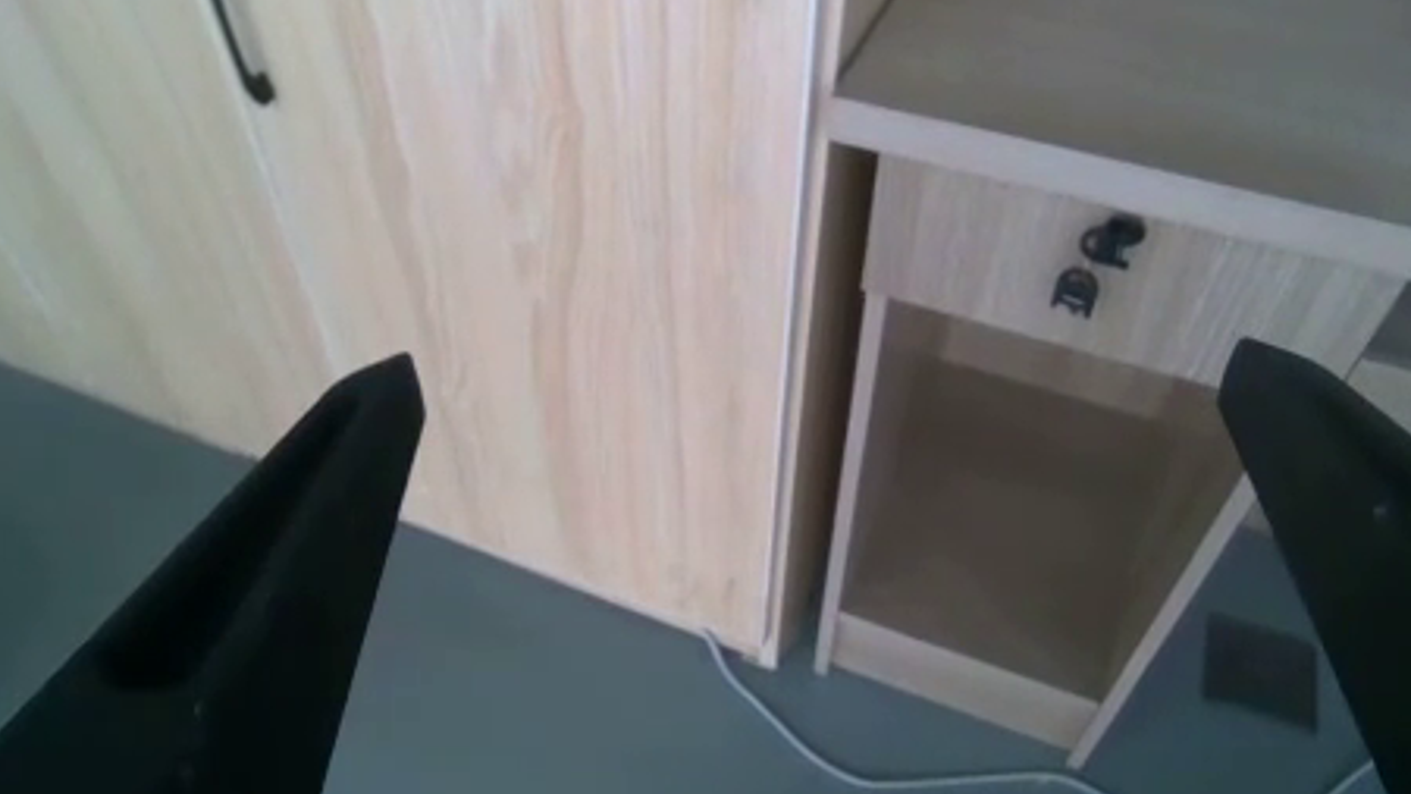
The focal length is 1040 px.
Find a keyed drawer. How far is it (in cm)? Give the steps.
Position in the image: (976, 246)
Edge pixels: (873, 225), (1363, 346)
Span in the image = √((1363 − 873)² + (346 − 225)²) = 505 px
True span ≈ 27.5 cm
Distance = focal length × true span ÷ span in the image = 1040 × 27.5 ÷ 505 = 56.6 cm
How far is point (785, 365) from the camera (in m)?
0.71
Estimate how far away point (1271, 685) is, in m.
1.04
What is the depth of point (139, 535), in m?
1.09
